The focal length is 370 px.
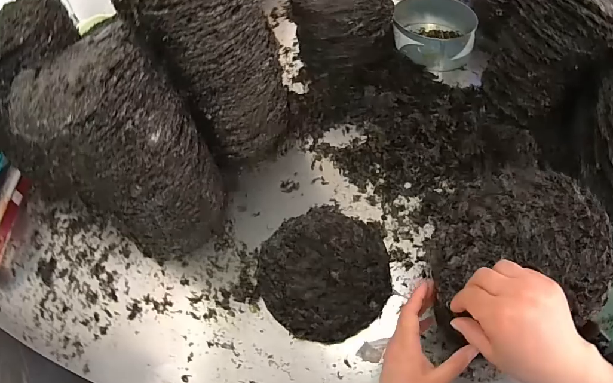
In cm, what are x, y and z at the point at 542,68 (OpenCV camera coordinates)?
(40.1, -21.4, 51.5)

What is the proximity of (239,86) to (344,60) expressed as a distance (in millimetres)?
297

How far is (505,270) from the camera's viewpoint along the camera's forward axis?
26.7 centimetres

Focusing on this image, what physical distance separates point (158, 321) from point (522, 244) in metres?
0.553

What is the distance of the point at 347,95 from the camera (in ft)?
2.379

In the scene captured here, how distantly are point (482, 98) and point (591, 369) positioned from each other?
0.596m

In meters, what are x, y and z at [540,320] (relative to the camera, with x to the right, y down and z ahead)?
(0.171, 0.099, 0.222)

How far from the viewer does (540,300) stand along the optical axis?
23.1cm

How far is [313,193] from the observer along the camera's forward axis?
0.646m

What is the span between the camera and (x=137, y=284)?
23.89 inches

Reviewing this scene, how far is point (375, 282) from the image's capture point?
0.524 meters

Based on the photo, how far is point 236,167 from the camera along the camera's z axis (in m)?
0.693

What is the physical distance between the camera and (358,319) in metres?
0.499

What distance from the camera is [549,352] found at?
0.212 metres

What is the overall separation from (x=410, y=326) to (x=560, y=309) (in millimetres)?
147

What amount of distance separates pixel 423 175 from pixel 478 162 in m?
0.101

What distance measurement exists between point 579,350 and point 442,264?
173 mm

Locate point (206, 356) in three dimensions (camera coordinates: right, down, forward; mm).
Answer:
(-161, 254, 518)
